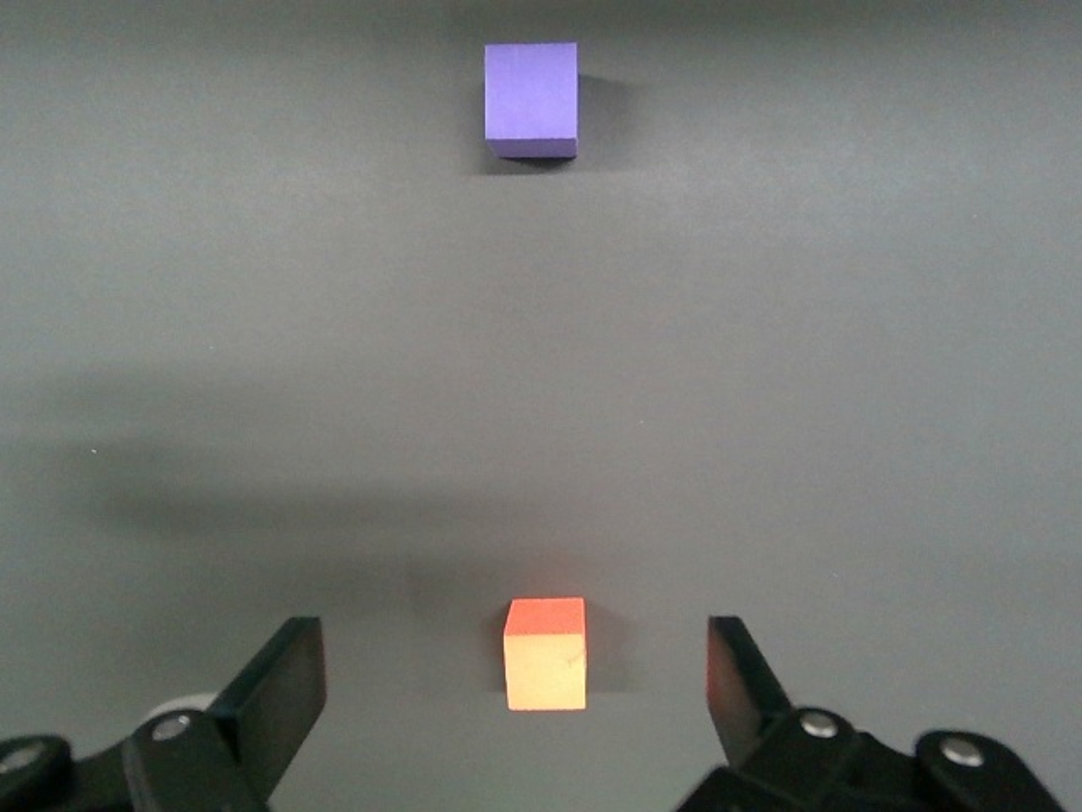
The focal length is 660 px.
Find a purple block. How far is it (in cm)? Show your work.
Pixel: (531, 80)
Edge pixels: (486, 100), (577, 100)
Size in the image = 577 - 486 = 91 px
Physical size ≈ 6.1 cm
Depth = focal length · physical size / size in the image = 660 · 6.1 / 91 = 44.2 cm
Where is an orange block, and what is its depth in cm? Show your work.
Pixel: (546, 626)
Edge pixels: (545, 599), (545, 709)
Size in the image = 709 - 599 = 110 px
Physical size ≈ 8.4 cm
Depth = focal length · physical size / size in the image = 660 · 8.4 / 110 = 50.4 cm
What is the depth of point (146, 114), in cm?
50.8
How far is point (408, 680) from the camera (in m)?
0.572
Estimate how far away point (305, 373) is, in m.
0.533
